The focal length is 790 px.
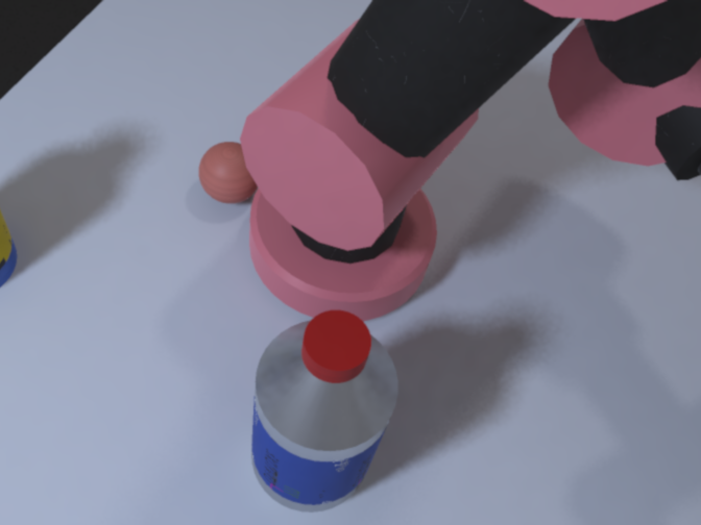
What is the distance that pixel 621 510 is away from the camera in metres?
0.471

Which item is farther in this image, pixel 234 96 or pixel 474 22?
pixel 234 96

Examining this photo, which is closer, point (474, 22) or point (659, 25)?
point (474, 22)

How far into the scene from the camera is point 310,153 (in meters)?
0.405

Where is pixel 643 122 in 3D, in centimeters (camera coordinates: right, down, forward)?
(16.3, -7.8, 43.6)

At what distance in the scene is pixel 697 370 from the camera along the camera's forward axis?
0.531 meters

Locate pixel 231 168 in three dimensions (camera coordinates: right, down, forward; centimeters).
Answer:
(-7.9, -6.3, 52.5)

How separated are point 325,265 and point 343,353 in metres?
0.162

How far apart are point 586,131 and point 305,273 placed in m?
0.191

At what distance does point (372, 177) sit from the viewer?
39.0 cm

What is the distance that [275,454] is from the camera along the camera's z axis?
39.1cm

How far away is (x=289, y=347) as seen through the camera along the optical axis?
1.215 feet

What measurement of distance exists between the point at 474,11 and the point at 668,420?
32.6cm

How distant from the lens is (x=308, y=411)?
1.172 feet

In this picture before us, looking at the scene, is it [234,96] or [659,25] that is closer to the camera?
[659,25]

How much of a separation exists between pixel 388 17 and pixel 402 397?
9.62 inches

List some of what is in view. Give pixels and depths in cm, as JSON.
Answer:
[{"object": "ball", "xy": [226, 173], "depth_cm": 52.5}, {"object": "bottle", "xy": [320, 410], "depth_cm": 35.6}]

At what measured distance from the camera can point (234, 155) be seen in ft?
1.731
